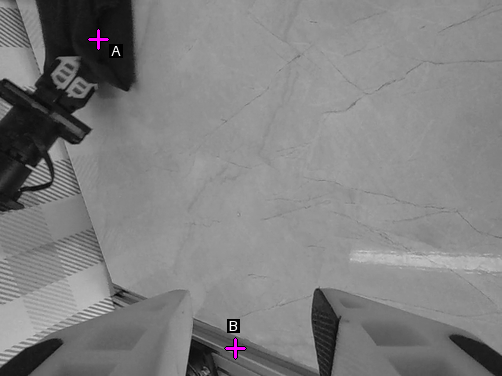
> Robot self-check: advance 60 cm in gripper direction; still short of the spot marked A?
no
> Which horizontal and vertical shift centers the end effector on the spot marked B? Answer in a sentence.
Translate 1.7 cm left and 28.2 cm down.
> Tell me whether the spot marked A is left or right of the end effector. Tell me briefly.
Easy: left.
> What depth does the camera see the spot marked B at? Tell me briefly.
Depth: 38.9 cm.
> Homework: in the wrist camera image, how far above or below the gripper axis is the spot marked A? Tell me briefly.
7.2 cm up.
